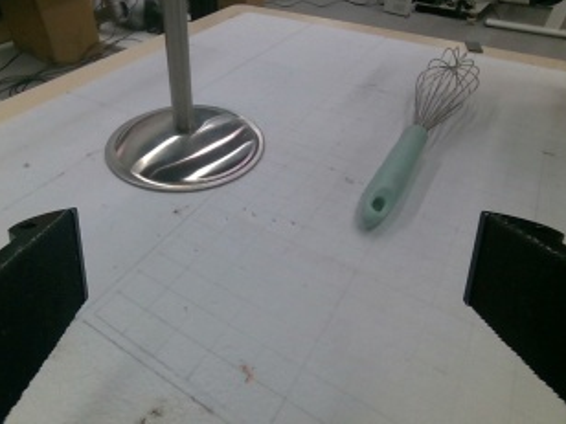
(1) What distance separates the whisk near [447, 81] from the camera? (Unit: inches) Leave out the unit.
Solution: 19.3
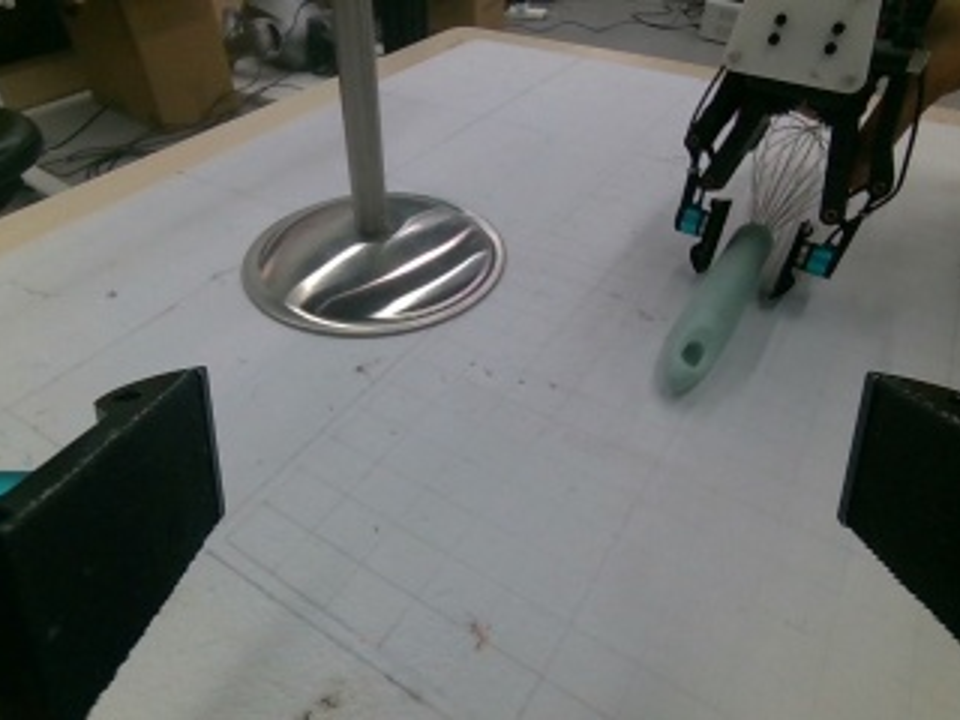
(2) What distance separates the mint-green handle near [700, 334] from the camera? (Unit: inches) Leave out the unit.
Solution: 11.5
